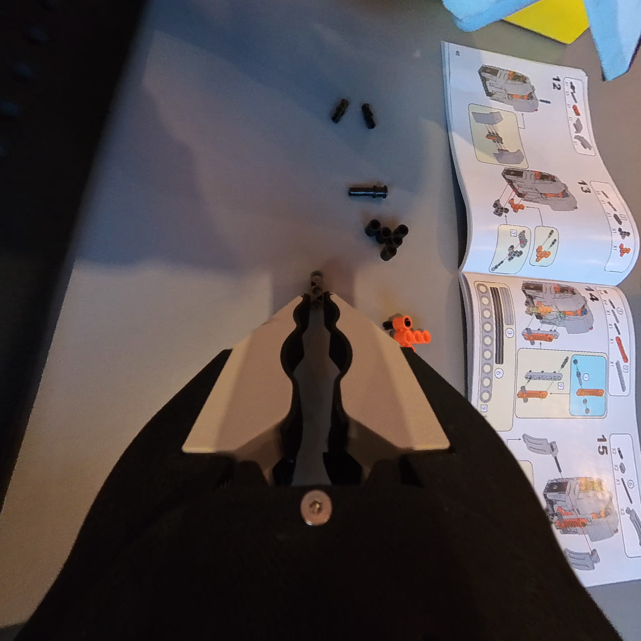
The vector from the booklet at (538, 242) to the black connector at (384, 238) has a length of 10 centimetres.
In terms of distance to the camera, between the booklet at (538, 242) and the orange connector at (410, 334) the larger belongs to the booklet.
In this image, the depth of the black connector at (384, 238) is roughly 16 centimetres.
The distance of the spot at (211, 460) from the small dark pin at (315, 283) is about 11 centimetres.
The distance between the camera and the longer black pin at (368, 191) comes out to 17 centimetres.
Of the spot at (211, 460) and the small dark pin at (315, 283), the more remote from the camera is the small dark pin at (315, 283).
